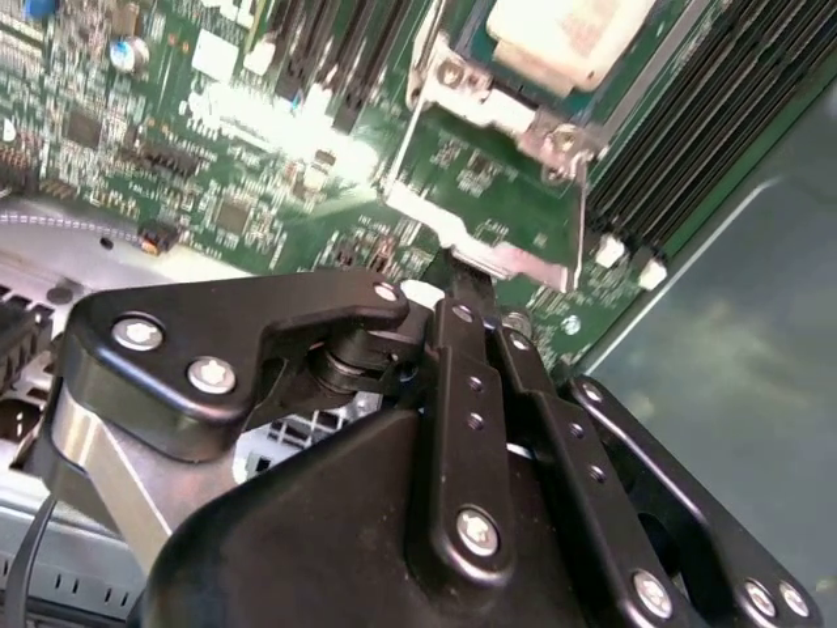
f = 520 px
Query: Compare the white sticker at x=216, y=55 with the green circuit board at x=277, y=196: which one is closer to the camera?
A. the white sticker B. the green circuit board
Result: A
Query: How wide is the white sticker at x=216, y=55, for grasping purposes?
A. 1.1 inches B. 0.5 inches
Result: B
